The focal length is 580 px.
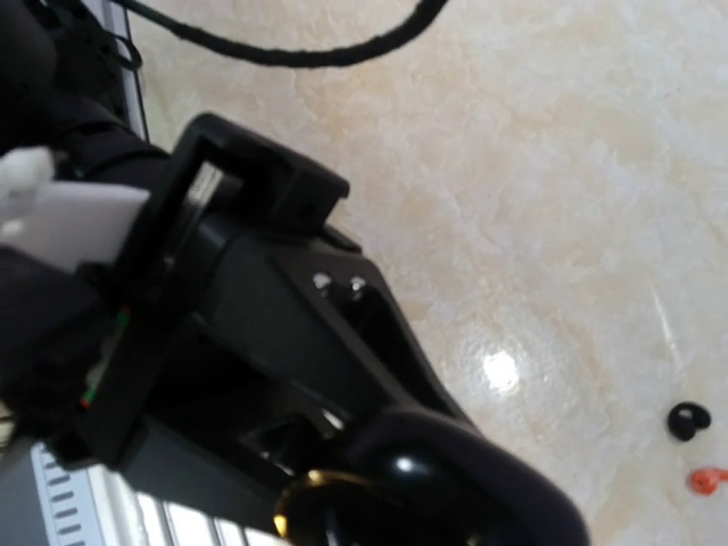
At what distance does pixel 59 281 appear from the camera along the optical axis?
8.8cm

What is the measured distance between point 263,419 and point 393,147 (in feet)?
0.947

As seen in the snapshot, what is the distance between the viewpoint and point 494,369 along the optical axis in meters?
0.348

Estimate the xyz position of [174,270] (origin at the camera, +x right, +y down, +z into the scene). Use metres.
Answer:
(-0.040, -0.001, 0.124)

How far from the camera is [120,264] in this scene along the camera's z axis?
0.131 metres

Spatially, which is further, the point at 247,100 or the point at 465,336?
the point at 247,100

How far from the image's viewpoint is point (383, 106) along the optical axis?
0.413 m

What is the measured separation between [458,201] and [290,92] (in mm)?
152

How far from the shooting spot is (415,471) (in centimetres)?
8.7

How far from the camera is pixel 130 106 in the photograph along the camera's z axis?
17.06 inches

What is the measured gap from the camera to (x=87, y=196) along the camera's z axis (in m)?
0.113

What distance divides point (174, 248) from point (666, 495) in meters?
0.326

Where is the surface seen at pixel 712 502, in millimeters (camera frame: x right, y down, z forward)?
(218, 141, 311)

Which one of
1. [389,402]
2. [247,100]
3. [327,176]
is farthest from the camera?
[247,100]

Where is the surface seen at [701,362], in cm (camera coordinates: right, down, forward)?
(22.0, 5.7, 33.8)

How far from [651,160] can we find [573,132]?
0.195 feet

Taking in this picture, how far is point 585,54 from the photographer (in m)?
0.416

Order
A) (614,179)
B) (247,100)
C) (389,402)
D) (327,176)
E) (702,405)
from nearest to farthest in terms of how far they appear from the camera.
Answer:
(389,402) < (327,176) < (702,405) < (614,179) < (247,100)

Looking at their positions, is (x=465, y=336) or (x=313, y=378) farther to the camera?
(x=465, y=336)

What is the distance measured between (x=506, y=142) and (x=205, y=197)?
1.023 ft

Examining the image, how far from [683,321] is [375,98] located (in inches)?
10.36

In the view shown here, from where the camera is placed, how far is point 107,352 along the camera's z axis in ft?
0.428
